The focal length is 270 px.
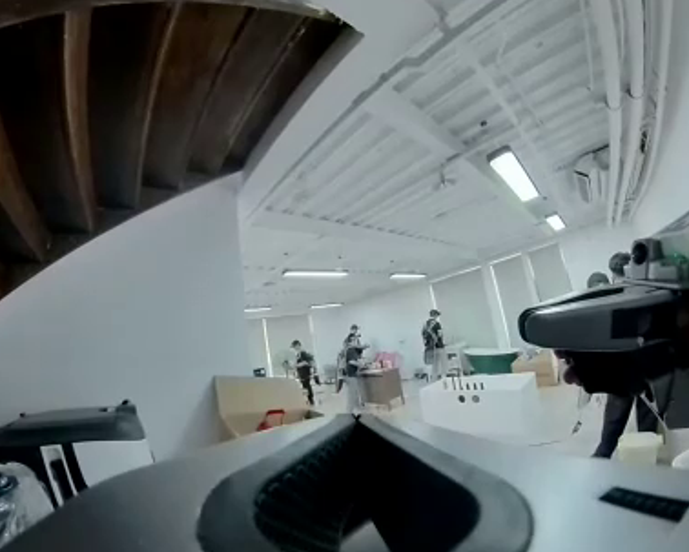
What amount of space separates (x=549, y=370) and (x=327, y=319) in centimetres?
427.1

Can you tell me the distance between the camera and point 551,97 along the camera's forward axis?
1509 mm

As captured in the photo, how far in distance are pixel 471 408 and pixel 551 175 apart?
2967 mm

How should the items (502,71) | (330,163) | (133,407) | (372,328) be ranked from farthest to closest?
(372,328)
(330,163)
(502,71)
(133,407)

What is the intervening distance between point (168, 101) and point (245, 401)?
154.4cm

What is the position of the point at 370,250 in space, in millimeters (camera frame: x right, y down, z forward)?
(416, -407, 4322)

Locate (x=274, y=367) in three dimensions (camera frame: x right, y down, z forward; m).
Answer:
(-1.450, 1.872, 5.422)

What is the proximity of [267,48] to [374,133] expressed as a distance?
1104 mm

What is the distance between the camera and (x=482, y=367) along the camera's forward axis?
16.171ft

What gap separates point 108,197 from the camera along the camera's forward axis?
114.3 centimetres

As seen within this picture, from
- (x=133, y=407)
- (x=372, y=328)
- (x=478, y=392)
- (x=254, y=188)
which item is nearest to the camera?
(x=133, y=407)

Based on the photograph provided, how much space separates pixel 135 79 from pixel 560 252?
6109mm

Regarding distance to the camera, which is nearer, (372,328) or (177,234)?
(177,234)

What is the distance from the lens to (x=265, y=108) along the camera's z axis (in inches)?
55.59

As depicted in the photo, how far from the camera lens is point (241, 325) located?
1710mm

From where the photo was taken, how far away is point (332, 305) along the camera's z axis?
5.906 metres

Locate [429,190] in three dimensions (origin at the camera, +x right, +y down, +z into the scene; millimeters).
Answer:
(905, -927, 2806)

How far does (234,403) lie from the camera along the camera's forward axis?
142.4 cm

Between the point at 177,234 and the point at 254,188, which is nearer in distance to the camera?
the point at 177,234

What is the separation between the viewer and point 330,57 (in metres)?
1.089

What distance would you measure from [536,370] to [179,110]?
16.931 feet

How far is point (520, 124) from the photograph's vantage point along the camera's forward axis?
151.9 cm
